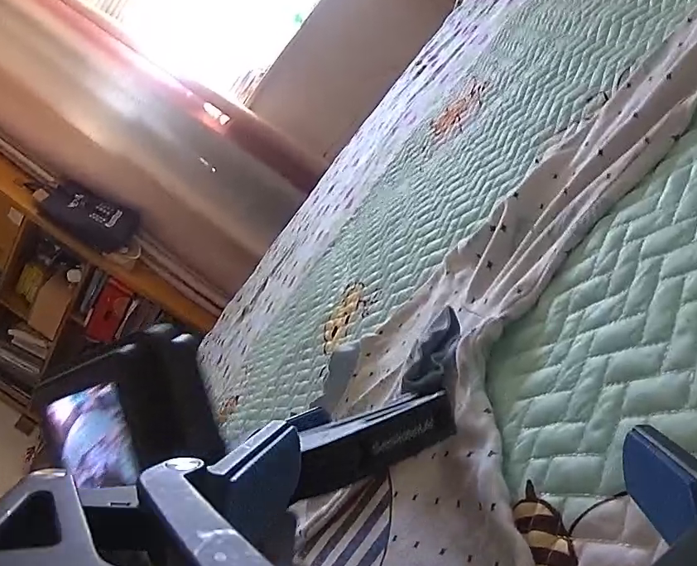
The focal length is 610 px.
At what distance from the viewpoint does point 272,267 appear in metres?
1.526

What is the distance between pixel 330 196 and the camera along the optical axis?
4.375 feet

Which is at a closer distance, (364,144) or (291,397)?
(291,397)

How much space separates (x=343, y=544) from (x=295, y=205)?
2.264 meters

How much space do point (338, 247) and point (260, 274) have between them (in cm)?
83.5

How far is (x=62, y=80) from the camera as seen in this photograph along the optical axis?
7.912ft

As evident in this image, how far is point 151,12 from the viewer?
270.0cm

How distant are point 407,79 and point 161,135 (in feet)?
4.615

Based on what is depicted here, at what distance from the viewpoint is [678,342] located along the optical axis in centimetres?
19.4

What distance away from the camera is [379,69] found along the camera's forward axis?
2424 mm

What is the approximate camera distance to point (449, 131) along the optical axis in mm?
711

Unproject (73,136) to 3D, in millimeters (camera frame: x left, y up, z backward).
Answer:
(1221, 620, -2459)

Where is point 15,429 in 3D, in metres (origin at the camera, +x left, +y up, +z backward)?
(1.612, -0.674, -2.575)

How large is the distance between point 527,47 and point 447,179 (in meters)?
0.193

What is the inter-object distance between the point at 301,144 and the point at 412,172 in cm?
185.9

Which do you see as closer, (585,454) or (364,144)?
(585,454)

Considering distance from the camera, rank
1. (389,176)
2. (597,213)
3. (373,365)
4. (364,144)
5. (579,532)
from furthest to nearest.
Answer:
(364,144) → (389,176) → (373,365) → (597,213) → (579,532)

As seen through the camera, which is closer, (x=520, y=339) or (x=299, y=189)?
(x=520, y=339)

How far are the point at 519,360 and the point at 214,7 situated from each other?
9.068ft

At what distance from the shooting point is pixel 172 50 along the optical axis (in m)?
2.654

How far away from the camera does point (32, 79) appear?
2396 millimetres

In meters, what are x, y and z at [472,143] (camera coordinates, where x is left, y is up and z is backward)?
(-0.120, 0.138, -0.591)

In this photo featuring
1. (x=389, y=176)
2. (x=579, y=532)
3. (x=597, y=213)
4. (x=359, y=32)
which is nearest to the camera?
(x=579, y=532)
